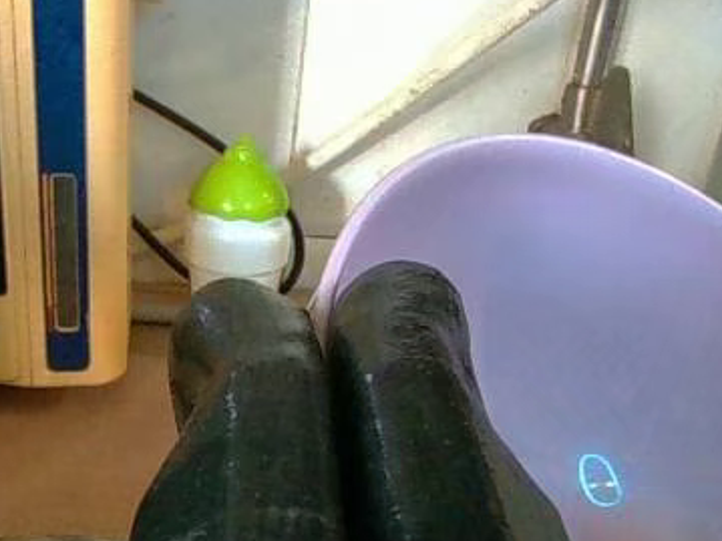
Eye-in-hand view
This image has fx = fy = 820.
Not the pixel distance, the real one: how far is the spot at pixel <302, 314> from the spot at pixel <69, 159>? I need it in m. 0.234 meters.
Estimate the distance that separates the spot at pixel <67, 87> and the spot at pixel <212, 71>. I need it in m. 0.180 meters.
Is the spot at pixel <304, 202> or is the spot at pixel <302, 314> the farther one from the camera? The spot at pixel <304, 202>.
